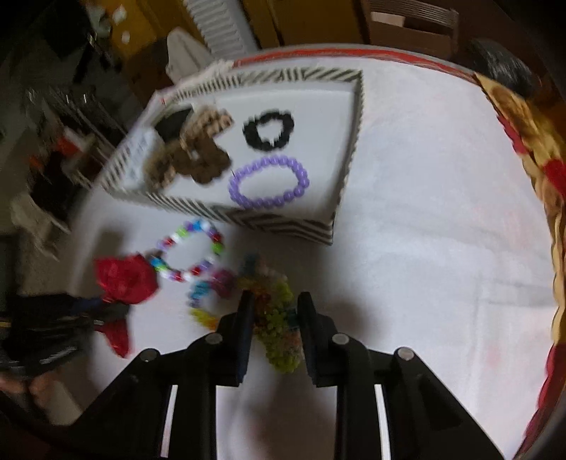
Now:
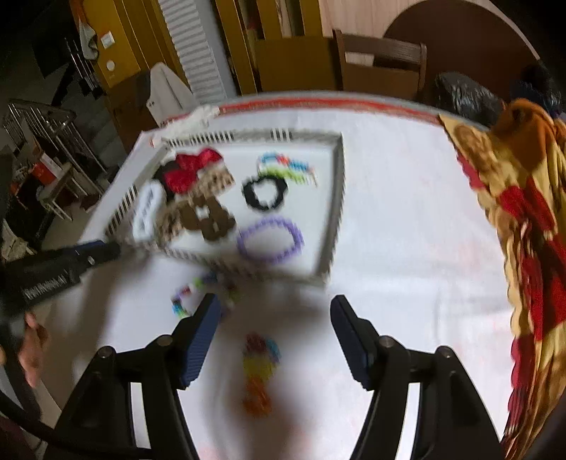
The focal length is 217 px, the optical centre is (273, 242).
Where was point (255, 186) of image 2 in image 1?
[258, 125]
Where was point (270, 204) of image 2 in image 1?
[273, 143]
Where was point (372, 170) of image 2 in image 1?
[399, 112]
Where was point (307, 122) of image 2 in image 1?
[326, 67]
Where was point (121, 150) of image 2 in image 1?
hidden
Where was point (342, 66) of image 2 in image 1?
[369, 24]
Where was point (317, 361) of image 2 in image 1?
hidden
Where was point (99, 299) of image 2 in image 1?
[93, 255]
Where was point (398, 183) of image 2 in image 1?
[431, 128]
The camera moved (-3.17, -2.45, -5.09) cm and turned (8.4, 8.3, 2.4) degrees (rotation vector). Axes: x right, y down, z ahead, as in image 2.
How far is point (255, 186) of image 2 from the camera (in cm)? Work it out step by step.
Match in image 1: (258, 125)
Lens distortion: too large to triangulate
Depth by eye ~ 29.6 cm
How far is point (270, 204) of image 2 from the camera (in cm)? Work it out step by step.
Match in image 1: (273, 143)
Lens distortion: too large to triangulate
Depth by eye ~ 26.9 cm
